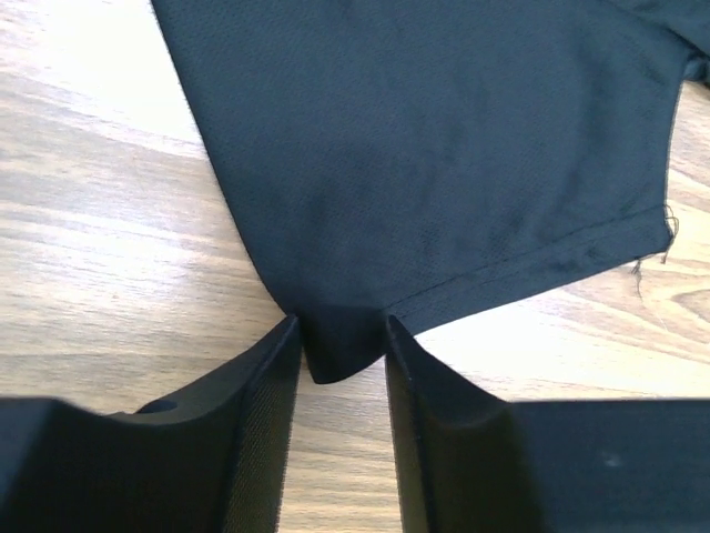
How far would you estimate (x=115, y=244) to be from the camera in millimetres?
134

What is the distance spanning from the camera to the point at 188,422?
61mm

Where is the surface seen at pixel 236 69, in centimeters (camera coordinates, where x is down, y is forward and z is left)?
(-5.9, 12.6, 3.5)

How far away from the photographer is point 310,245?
145 millimetres

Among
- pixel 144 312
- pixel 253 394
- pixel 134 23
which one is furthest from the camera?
pixel 144 312

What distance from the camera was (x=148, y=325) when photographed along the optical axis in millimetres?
142

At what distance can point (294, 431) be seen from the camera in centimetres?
16.4

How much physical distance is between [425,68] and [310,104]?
1.52 inches

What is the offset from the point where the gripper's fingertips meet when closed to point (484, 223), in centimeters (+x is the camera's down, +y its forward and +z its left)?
(-3.6, 0.5, -5.1)

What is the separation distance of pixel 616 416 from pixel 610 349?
0.574ft

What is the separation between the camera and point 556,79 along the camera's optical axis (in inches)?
5.75

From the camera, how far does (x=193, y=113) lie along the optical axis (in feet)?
0.417

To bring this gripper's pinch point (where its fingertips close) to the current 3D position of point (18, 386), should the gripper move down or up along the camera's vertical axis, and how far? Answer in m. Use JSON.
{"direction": "down", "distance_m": 0.018}

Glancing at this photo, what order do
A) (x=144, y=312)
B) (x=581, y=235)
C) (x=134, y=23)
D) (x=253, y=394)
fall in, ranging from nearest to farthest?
(x=253, y=394), (x=134, y=23), (x=144, y=312), (x=581, y=235)

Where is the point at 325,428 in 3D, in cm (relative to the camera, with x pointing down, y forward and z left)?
(6.0, 16.6, 1.2)

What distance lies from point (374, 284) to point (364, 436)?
0.063m

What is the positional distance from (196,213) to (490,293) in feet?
0.349

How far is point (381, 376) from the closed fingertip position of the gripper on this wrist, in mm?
30

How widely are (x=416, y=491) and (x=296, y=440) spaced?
10.3cm

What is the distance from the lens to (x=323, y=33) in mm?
128

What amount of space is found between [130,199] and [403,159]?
8.6 centimetres

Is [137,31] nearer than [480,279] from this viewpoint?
Yes

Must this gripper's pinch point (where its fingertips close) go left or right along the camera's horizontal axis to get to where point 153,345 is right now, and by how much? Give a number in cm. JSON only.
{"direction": "left", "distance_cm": 6.2}

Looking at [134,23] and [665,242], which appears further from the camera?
[665,242]

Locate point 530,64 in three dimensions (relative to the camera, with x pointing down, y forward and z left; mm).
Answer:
(-69, 143, -57)

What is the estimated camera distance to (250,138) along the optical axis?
5.20 inches

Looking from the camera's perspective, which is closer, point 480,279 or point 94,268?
point 94,268
